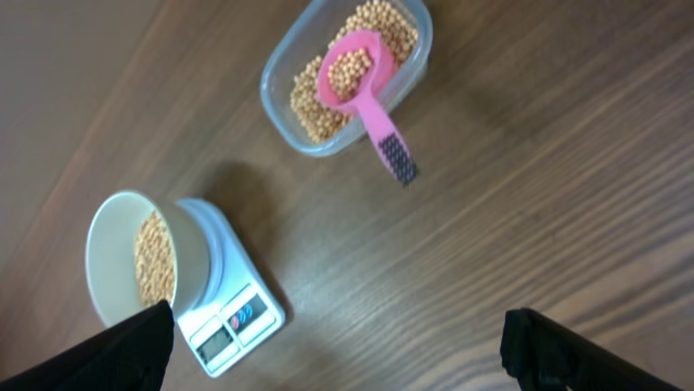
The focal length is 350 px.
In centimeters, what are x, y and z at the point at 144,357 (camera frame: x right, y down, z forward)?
(-4.6, 3.8, 8.1)

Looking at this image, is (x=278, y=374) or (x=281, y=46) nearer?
(x=281, y=46)

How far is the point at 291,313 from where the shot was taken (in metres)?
0.413

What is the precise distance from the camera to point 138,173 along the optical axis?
1.800 ft

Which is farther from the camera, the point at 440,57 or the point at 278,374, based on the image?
the point at 278,374

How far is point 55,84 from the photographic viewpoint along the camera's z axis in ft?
1.719

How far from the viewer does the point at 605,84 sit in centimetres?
27.4

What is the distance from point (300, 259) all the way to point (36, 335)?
0.678 meters

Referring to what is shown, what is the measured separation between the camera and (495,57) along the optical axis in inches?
12.24

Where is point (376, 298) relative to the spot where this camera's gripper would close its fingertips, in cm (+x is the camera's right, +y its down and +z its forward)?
(3.5, 7.2, 26.8)

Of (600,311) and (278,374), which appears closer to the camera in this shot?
(600,311)

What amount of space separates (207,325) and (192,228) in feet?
0.448

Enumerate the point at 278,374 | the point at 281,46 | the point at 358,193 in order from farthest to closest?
the point at 278,374 > the point at 358,193 > the point at 281,46

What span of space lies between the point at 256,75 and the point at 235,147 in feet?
0.307

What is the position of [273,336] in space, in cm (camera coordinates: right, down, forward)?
(-8.4, 17.1, 42.5)

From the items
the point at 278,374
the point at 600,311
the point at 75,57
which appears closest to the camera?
the point at 600,311

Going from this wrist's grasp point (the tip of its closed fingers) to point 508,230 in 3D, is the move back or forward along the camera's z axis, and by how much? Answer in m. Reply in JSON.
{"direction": "forward", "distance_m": 0.211}

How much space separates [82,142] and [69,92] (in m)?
0.108

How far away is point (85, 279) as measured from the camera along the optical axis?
62.0 cm

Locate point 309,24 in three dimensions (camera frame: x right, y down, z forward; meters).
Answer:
(-0.031, -0.157, 0.323)

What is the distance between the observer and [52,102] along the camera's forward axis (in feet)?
1.779

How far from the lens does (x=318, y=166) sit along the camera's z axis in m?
0.396

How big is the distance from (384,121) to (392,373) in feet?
0.832

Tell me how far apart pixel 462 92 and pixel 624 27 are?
125mm

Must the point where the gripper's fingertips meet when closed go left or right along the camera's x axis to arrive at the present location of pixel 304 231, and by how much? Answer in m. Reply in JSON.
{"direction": "left", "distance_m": 0.045}

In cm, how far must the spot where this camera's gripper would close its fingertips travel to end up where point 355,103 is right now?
22.5

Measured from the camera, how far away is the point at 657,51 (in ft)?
0.850
